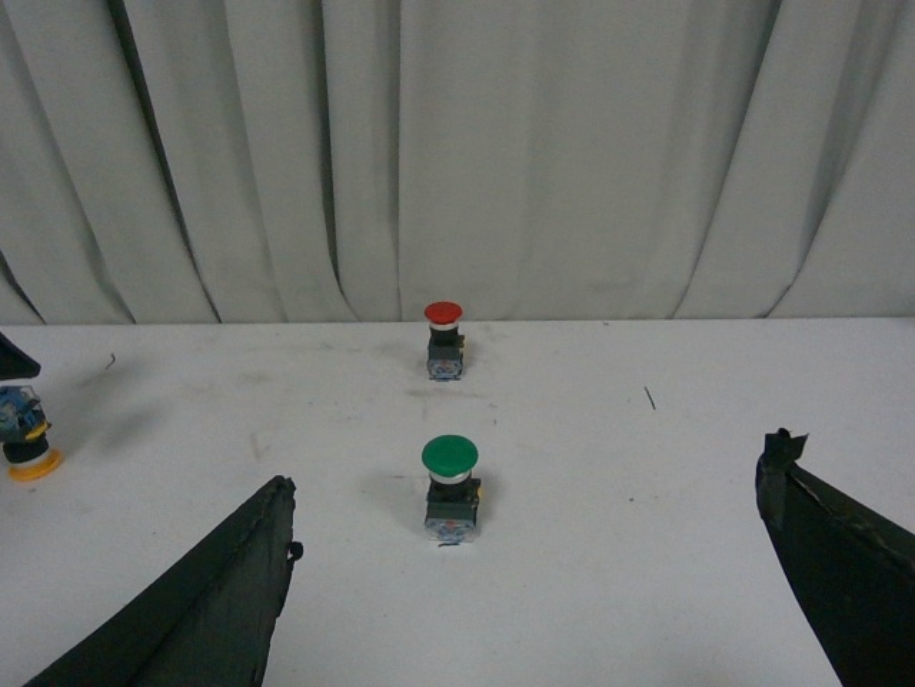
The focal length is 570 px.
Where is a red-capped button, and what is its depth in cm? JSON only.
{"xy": [439, 314], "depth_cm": 57.2}
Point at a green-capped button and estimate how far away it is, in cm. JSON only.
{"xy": [449, 454], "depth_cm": 38.7}
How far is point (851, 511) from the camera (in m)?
0.08
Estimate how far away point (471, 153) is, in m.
0.57
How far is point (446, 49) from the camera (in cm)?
51.9
